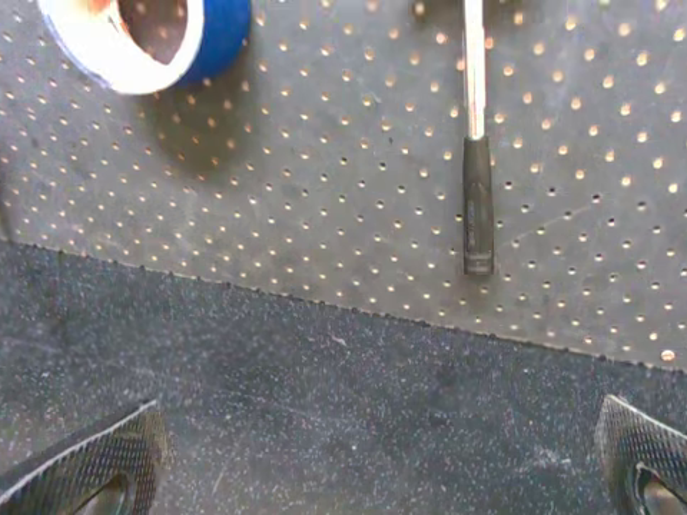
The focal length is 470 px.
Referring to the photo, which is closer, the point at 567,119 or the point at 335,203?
the point at 567,119

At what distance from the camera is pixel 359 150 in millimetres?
291

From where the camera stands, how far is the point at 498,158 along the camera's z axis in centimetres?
26.6

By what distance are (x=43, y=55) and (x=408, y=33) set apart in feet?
0.80

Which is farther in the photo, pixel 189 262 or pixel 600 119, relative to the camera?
pixel 189 262

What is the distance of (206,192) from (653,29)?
284mm

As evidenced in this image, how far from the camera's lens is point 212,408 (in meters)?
0.29

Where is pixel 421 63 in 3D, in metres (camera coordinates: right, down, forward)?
(0.043, -0.106, 0.254)

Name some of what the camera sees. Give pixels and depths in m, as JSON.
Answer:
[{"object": "tape roll", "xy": [149, 36], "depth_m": 0.296}]

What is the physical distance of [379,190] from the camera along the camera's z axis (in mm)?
300

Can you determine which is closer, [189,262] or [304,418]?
[304,418]

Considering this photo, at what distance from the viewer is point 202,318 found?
1.159 ft

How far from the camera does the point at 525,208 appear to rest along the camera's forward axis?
10.88 inches

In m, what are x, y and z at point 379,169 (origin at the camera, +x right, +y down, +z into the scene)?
(0.023, -0.055, 0.293)

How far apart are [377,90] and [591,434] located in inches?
9.50

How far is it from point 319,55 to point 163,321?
0.22 meters

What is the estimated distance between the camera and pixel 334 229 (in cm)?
32.6

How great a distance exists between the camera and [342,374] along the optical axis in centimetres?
31.1
